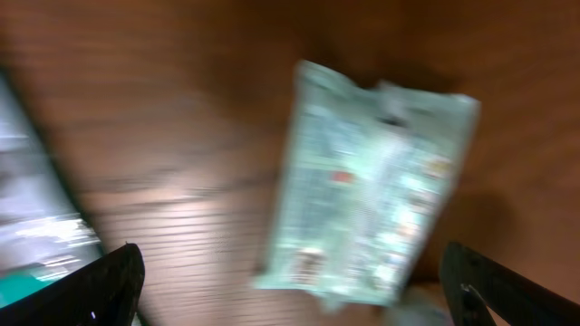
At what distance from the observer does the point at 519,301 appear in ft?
0.21

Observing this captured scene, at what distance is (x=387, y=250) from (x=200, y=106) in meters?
0.12

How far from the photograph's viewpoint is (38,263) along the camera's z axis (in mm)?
148

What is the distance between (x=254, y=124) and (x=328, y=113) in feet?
0.12

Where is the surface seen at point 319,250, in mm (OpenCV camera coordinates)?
(17, 47, 156)

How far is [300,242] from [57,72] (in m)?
0.14

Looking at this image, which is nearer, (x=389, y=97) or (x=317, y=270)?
(x=389, y=97)

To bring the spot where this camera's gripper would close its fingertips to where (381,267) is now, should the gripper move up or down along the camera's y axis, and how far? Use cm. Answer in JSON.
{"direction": "down", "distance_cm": 2.3}

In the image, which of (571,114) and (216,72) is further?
(571,114)

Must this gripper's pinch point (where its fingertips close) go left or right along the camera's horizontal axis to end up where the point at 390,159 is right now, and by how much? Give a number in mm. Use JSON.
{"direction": "right", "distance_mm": 48}

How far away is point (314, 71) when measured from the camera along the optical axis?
141mm

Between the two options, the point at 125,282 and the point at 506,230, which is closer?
the point at 125,282

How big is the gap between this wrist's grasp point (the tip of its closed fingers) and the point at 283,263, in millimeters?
75

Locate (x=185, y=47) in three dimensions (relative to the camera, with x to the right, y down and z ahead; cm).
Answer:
(-4.7, -5.2, 13.4)

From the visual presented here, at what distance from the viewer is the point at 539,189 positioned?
0.17 meters

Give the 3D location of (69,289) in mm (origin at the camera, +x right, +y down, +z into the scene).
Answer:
(-49, 29, 66)

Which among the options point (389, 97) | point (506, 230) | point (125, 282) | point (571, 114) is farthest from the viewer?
point (506, 230)

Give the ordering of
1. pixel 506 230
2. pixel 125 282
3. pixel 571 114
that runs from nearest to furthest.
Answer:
pixel 125 282, pixel 571 114, pixel 506 230

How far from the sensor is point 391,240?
0.496ft

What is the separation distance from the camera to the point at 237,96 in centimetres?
14.3

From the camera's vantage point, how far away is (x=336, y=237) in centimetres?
15.2

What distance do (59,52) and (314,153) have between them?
0.12 meters

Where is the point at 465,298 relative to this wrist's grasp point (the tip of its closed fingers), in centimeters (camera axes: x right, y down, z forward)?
(5.1, 0.4, -1.2)

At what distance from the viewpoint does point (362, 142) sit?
134mm

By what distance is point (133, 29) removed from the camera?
5.10 inches

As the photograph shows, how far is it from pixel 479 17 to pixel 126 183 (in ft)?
0.64

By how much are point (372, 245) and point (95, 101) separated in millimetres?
154
